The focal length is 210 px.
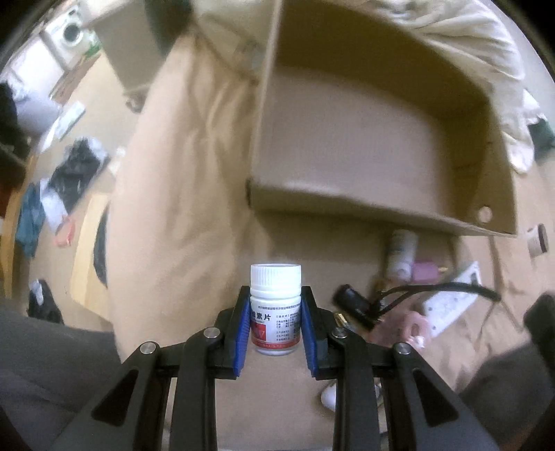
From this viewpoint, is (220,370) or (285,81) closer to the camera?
(220,370)

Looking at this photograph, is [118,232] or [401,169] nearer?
[118,232]

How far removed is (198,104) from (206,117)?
0.03 m

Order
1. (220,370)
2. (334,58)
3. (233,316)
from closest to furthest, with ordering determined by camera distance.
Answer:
(220,370), (233,316), (334,58)

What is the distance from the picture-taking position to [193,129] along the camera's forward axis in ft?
0.65

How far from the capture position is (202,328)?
0.16 meters

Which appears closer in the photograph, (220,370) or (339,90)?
(220,370)

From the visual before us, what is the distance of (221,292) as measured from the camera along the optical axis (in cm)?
16.7

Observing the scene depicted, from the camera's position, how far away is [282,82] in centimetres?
18.9

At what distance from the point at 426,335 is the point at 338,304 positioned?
105 mm

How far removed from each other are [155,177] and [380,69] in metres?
0.27

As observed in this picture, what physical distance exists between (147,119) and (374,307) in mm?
322

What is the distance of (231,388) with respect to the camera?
0.488ft

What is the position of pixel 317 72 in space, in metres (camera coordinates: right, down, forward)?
(0.050, -0.191, 0.192)

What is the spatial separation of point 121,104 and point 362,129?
3.951 feet

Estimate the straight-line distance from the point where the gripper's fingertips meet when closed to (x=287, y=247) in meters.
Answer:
0.06

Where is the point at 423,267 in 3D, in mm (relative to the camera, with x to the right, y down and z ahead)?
(156, 33, 184)

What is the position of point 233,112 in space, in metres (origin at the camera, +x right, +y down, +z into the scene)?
(-0.047, -0.138, 0.207)

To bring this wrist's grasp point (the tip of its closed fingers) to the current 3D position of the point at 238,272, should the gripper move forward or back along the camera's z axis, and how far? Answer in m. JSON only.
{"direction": "forward", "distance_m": 0.041}

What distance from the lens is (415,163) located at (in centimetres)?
20.7

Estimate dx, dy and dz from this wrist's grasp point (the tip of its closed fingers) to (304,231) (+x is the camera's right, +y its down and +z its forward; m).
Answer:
(0.025, -0.039, 0.053)

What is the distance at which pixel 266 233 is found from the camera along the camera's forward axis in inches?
7.10

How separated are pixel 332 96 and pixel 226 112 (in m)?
0.12

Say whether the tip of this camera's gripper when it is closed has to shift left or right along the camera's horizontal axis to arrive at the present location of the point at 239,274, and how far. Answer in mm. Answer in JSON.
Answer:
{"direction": "left", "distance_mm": 29}

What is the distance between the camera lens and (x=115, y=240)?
0.551ft

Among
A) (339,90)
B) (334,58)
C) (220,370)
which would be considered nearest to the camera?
(220,370)

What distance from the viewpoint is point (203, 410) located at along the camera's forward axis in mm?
40
